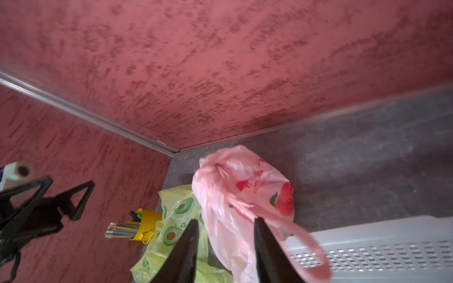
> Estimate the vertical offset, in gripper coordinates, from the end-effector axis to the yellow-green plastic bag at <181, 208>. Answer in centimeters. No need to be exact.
31 down
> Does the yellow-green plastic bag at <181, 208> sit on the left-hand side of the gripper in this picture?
yes
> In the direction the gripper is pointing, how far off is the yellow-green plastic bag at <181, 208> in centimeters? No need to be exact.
29
